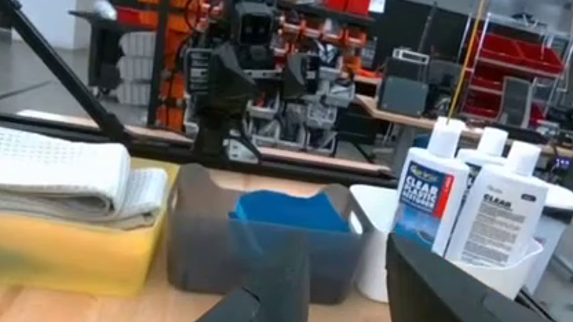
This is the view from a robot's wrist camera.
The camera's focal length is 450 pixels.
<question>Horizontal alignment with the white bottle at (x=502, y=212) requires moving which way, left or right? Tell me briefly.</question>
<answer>Right, no doubt.</answer>
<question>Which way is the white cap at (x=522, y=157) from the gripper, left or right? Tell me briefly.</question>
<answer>Looks like right.</answer>
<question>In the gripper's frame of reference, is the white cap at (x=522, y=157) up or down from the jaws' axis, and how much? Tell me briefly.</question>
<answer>Move the gripper 0.086 m down.</answer>
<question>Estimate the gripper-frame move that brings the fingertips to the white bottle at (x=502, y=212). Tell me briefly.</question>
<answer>You'd move 0.183 m right, 0.139 m down and 0.310 m forward.</answer>
